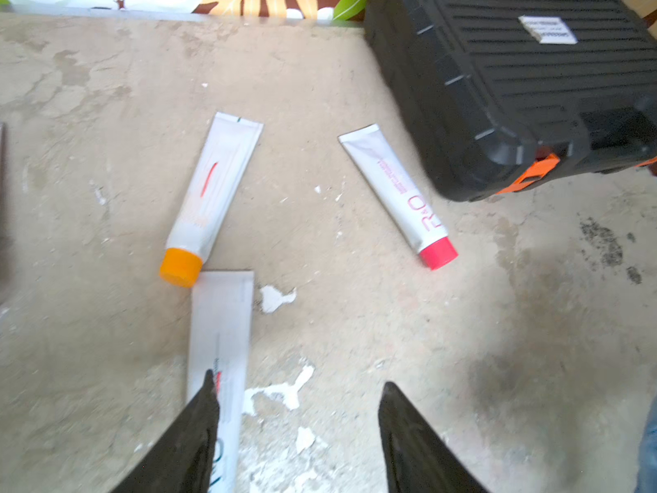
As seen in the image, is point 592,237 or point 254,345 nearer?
point 254,345

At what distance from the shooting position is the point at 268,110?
0.296 metres

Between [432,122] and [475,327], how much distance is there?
0.625 ft

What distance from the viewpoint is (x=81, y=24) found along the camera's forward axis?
27.2 cm

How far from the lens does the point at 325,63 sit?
13.52 inches

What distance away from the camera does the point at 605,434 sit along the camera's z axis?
27.0 centimetres

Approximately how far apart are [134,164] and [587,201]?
0.516m

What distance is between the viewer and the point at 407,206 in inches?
10.53

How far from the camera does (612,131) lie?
1.172ft

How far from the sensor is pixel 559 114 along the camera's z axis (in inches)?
11.10

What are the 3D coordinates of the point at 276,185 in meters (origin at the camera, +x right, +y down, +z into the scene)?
(-0.052, -0.057, 0.267)

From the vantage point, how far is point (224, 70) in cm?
30.0

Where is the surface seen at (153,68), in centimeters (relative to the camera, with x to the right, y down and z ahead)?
(-18.8, -17.9, 27.6)

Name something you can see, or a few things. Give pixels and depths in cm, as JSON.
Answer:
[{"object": "red-capped tube", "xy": [396, 192], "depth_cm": 27.4}, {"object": "black case", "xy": [529, 93], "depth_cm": 28.3}, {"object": "dark-capped toothpaste tube", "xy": [219, 325], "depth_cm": 20.2}, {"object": "table", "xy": [508, 341], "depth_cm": 27.6}]

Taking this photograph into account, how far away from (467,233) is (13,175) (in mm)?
424

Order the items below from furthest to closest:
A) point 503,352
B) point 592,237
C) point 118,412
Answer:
1. point 592,237
2. point 503,352
3. point 118,412

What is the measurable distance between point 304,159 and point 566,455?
336 millimetres

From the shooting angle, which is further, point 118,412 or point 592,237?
point 592,237
